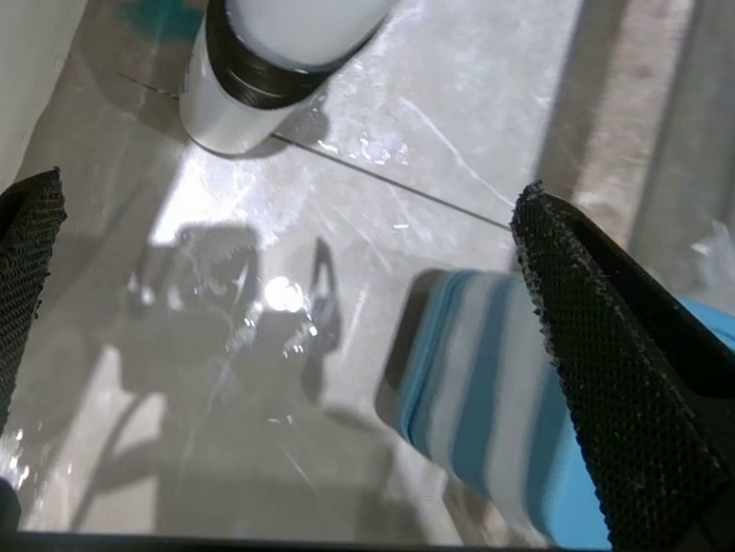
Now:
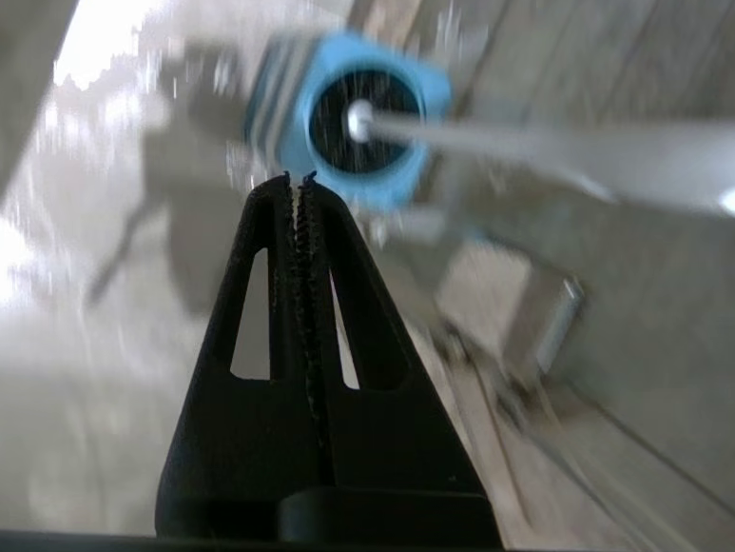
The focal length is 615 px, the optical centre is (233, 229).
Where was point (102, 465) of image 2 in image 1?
out of view
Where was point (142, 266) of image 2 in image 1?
out of view
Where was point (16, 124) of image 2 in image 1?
[48, 406]
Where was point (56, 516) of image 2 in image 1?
out of view
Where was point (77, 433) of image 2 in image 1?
out of view
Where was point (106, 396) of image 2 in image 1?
out of view
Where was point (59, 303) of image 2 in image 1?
out of view
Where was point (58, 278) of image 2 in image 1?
out of view
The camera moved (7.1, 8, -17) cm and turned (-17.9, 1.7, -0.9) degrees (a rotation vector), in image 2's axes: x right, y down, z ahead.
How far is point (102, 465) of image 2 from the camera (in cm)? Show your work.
In image 1: out of view, so can't triangulate
Depth by eye ~ 64.6 cm
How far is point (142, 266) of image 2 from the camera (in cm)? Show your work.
In image 1: out of view, so can't triangulate
Depth by eye ~ 61.3 cm
